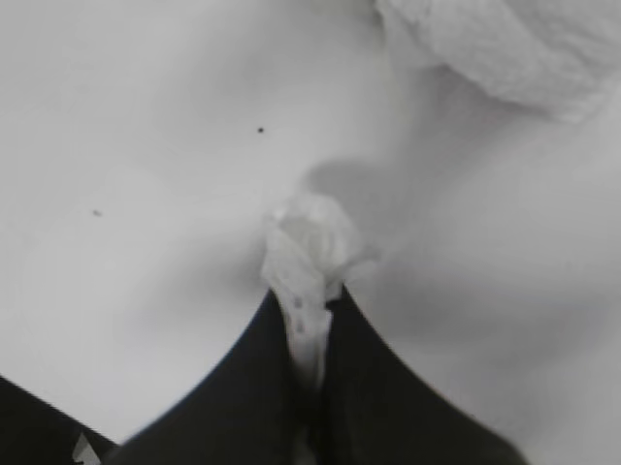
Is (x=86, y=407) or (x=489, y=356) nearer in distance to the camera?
(x=489, y=356)

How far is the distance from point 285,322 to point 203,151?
5.6 centimetres

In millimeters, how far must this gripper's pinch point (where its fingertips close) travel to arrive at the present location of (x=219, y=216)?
39

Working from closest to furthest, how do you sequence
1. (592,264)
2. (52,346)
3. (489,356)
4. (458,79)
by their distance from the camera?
1. (458,79)
2. (592,264)
3. (489,356)
4. (52,346)

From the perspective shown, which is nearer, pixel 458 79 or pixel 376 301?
pixel 458 79

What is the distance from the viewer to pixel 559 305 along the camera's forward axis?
0.450ft

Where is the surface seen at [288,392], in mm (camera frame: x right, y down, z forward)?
(-4, 27, 73)

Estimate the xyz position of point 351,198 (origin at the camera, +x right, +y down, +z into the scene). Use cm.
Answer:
(1.1, -0.5, 12.8)

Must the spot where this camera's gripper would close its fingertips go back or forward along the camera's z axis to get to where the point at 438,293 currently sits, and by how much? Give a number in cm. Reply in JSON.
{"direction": "forward", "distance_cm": 2.0}

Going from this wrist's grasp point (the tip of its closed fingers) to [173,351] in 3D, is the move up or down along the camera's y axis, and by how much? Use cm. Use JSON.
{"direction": "down", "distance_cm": 2.4}

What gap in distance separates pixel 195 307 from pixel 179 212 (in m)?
0.04

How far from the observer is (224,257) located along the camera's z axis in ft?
0.48

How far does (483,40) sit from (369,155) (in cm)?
3.6

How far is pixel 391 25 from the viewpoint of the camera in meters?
0.10

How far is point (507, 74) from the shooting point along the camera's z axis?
10.5cm

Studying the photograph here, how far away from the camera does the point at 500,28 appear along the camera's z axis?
0.329 ft

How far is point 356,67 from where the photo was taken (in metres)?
0.11

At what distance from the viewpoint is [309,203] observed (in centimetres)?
12.8

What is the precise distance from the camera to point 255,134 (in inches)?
4.79

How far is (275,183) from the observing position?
5.08 inches

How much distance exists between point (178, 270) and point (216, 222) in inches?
0.98

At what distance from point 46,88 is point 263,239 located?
6.9 cm

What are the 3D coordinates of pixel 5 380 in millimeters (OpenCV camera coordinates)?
(-128, 69, 200)

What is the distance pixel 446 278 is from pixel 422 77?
59 millimetres

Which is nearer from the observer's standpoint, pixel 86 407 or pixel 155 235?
pixel 155 235

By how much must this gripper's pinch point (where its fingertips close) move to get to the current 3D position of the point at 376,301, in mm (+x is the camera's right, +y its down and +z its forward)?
(21, 1, 25)

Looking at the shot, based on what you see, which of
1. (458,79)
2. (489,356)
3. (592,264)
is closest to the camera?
(458,79)
